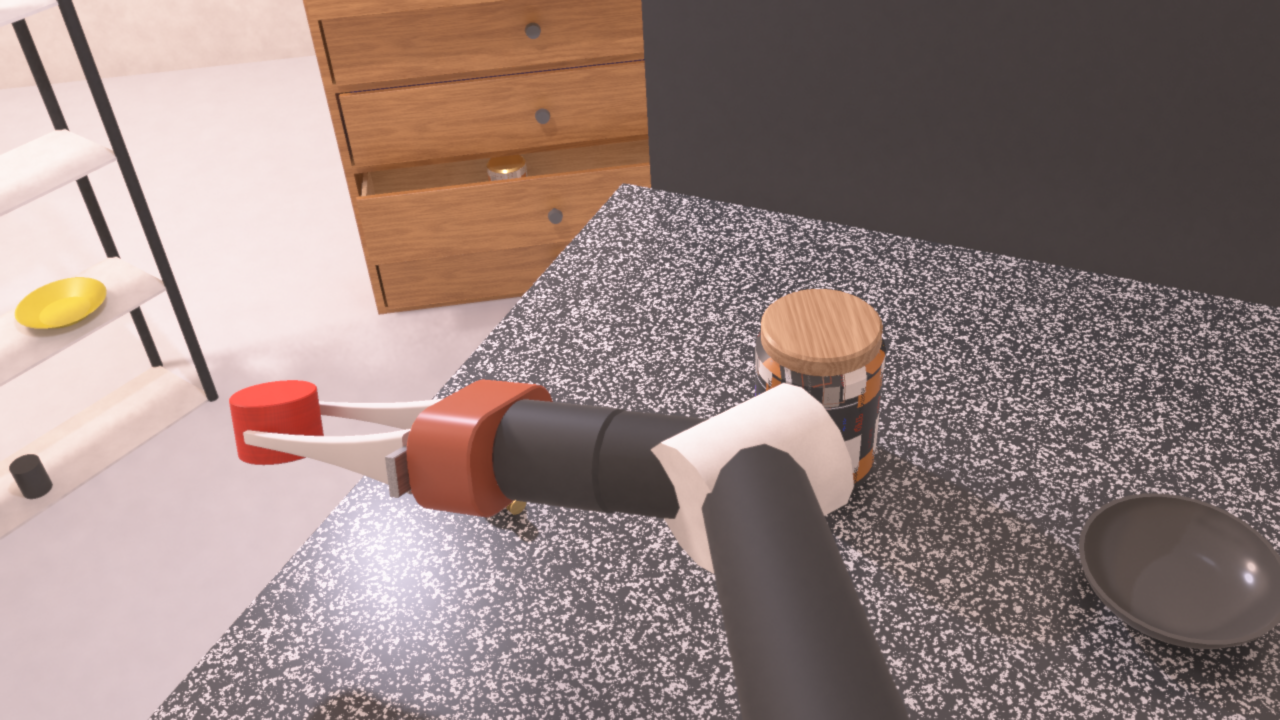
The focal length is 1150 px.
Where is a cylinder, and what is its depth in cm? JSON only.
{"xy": [275, 417], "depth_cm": 66.5}
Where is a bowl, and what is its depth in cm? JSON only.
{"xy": [1182, 570], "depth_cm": 73.3}
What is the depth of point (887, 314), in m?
0.963
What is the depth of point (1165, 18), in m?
0.931
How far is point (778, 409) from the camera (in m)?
0.553
